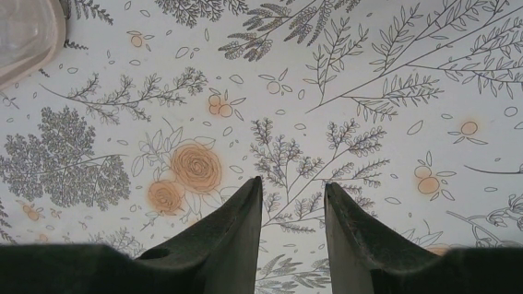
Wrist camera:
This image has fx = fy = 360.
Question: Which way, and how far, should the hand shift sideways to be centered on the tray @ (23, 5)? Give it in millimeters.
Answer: left: 172 millimeters

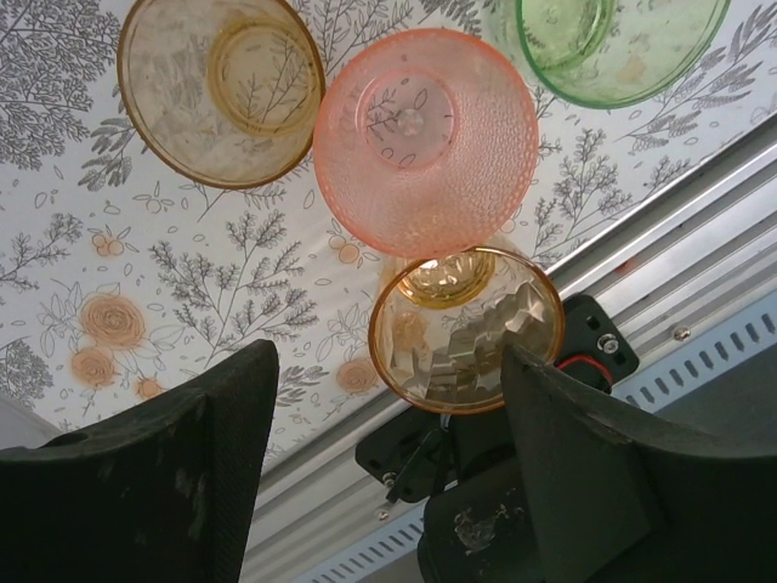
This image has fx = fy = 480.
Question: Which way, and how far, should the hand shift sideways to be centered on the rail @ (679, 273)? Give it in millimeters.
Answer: right: 181 millimeters

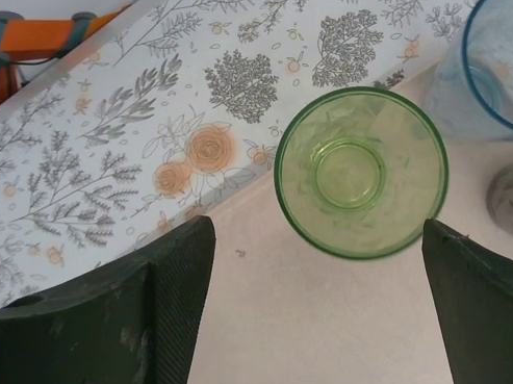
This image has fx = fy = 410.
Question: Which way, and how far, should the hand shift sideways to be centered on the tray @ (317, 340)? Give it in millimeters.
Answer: right: 2 millimeters

